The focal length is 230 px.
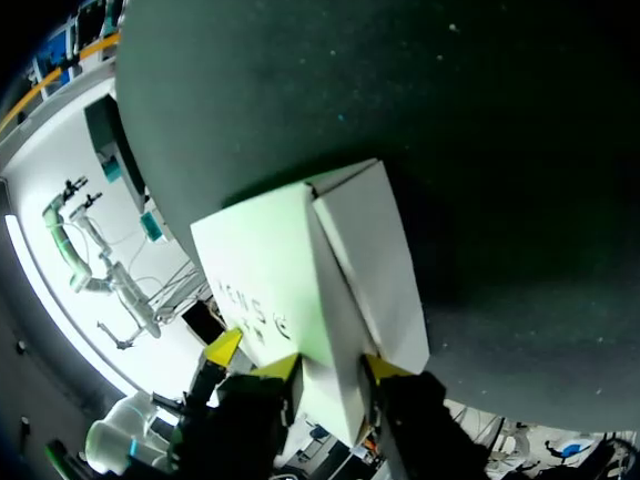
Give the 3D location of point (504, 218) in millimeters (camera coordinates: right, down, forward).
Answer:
(69, -10, 67)

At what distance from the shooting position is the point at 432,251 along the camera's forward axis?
0.10 metres

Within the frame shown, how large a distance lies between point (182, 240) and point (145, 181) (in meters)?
0.23

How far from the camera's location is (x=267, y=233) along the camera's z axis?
0.09m

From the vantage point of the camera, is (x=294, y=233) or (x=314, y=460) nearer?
(x=294, y=233)

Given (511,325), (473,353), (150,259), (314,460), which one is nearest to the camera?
(511,325)

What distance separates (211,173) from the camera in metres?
0.20

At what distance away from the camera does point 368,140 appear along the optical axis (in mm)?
90

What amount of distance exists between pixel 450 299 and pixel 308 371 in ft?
0.28

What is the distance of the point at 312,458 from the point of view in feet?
10.98

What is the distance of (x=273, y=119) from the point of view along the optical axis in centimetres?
11.6

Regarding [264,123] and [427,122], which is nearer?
[427,122]

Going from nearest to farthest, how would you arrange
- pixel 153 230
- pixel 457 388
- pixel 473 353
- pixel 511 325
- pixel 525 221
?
pixel 525 221, pixel 511 325, pixel 473 353, pixel 457 388, pixel 153 230

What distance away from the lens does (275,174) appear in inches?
5.63

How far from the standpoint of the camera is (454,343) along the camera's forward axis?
0.12 meters

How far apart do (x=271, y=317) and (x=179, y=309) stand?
1.86m

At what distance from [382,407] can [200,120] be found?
0.23 metres

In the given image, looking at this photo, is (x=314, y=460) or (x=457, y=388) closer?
(x=457, y=388)

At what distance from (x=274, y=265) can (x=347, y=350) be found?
0.05m

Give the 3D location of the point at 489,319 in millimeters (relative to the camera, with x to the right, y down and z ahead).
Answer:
(89, 39, 92)

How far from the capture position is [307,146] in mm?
113

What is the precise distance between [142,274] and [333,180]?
128.57 inches

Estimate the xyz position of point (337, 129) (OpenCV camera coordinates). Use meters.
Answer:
(0.008, -0.050, 0.096)
